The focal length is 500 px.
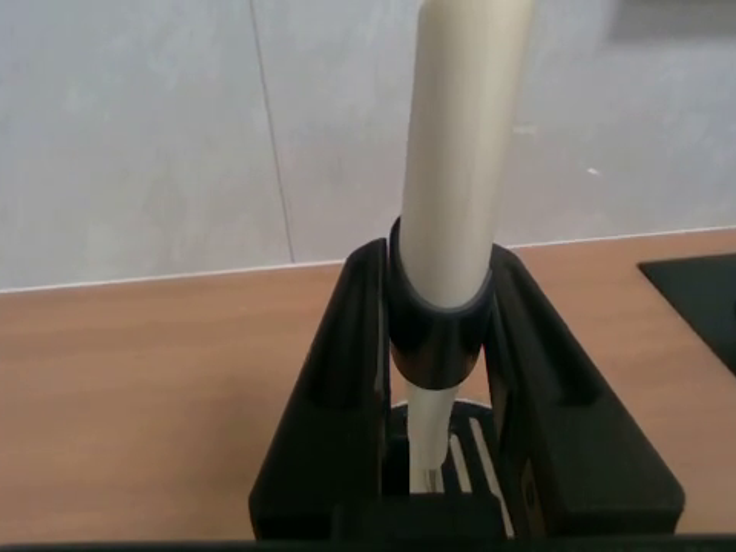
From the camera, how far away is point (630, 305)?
689mm

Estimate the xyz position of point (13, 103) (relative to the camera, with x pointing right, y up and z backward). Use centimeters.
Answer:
(-41.8, 20.4, -60.9)

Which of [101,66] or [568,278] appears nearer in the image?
[101,66]

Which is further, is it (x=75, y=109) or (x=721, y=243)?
(x=721, y=243)

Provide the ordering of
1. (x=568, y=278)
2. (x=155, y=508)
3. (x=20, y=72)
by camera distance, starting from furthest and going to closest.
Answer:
(x=568, y=278) > (x=20, y=72) > (x=155, y=508)

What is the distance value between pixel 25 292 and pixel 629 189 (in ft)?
2.999

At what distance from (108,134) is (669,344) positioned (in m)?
0.767

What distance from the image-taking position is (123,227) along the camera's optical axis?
2.380 ft

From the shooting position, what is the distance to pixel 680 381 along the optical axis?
57.4 centimetres

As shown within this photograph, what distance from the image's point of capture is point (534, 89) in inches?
26.12

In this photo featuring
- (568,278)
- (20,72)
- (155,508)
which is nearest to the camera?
(155,508)

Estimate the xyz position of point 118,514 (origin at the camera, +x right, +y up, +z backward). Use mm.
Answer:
(-220, -211, -445)

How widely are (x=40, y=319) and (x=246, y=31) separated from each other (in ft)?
1.459

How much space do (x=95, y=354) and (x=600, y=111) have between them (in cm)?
74.0

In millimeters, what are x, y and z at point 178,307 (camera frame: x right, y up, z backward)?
(-251, -42, -676)

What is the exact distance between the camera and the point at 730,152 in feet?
2.524

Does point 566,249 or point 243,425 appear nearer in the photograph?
point 243,425

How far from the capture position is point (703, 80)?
2.257ft

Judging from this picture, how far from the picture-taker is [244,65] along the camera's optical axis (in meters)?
0.610

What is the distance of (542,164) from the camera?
2.424 ft

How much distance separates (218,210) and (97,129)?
176mm

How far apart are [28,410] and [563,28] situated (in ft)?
2.510

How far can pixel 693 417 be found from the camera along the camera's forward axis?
530 millimetres
